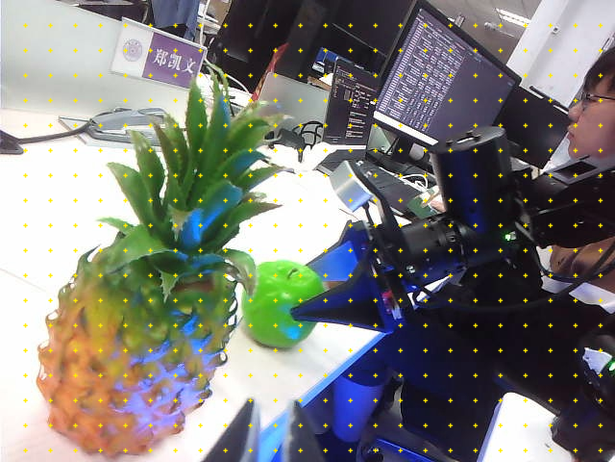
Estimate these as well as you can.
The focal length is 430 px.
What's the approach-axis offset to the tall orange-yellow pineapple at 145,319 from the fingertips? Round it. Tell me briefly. Approximately 10 centimetres.
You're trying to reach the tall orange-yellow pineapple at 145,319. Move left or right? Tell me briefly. Looks like left.
